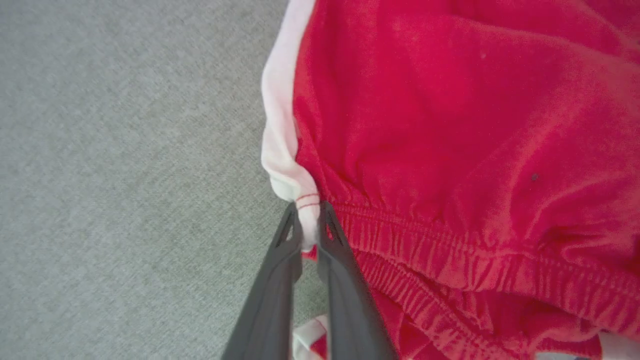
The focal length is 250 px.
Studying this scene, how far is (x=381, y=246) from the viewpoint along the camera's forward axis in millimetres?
113

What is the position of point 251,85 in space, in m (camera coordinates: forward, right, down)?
(0.115, -0.032, -0.041)

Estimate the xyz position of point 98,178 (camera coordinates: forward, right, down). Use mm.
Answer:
(117, -109, 3)

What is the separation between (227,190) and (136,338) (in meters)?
0.090

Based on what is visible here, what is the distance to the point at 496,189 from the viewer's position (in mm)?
107

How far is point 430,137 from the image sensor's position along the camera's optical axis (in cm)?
11.8

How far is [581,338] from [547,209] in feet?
0.201

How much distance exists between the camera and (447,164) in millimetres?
116

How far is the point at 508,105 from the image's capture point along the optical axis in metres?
0.111

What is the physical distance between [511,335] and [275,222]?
0.120 metres

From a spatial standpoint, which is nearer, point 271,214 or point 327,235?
point 327,235

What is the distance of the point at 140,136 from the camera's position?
116mm

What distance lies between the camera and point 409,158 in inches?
4.58

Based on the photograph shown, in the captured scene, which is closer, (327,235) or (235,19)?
(327,235)

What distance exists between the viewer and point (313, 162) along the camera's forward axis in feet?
0.369

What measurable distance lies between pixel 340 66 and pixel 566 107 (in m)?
0.100

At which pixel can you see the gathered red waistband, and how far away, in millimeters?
[450,260], 109 millimeters

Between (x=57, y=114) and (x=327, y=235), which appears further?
(x=57, y=114)
